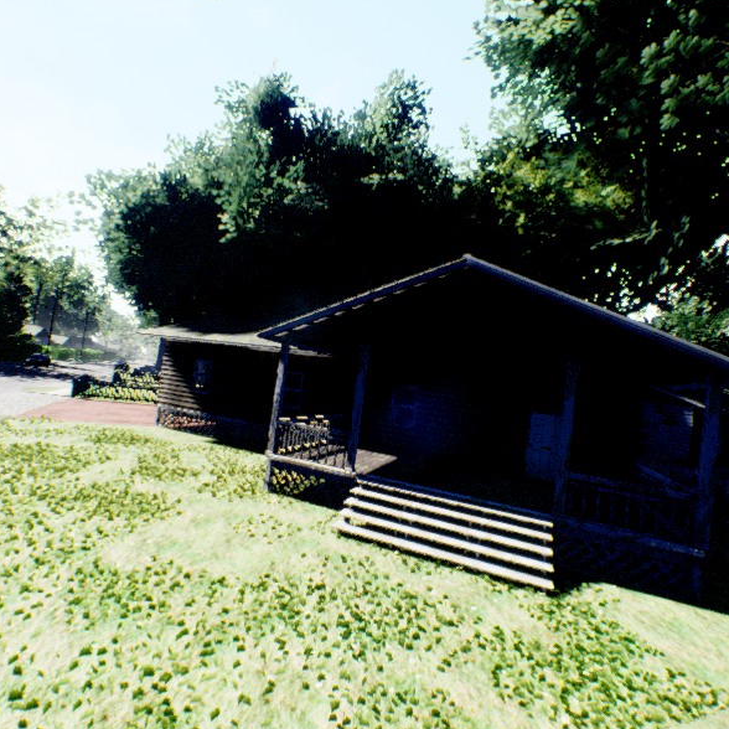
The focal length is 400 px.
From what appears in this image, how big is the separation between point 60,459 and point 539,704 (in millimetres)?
13342

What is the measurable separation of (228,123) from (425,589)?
30.6 m

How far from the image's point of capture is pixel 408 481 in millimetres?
10641

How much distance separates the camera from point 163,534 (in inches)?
301

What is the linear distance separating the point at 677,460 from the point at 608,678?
23.7 m

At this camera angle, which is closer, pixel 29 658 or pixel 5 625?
pixel 29 658

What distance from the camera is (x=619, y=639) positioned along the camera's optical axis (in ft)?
20.7

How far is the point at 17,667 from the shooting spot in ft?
13.1

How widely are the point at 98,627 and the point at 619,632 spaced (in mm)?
7578

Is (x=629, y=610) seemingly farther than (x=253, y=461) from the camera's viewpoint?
No

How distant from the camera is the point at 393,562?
7.90 meters

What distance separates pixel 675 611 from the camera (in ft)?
24.6

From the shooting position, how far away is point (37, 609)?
5010 millimetres

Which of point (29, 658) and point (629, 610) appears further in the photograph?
point (629, 610)

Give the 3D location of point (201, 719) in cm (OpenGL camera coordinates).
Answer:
(-160, -347, -381)

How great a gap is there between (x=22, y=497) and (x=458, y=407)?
41.2ft

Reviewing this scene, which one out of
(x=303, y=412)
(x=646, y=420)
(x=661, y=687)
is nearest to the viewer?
(x=661, y=687)

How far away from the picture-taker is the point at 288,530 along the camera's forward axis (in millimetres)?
8771

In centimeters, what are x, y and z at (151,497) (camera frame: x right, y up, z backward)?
(-525, -330, -960)

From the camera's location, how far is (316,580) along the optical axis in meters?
6.75

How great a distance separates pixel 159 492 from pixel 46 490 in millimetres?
2390

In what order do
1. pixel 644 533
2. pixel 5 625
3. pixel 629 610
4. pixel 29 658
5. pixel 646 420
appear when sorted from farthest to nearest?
1. pixel 646 420
2. pixel 644 533
3. pixel 629 610
4. pixel 5 625
5. pixel 29 658

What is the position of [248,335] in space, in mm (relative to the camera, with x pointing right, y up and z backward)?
(-5371, 1316, -18099)
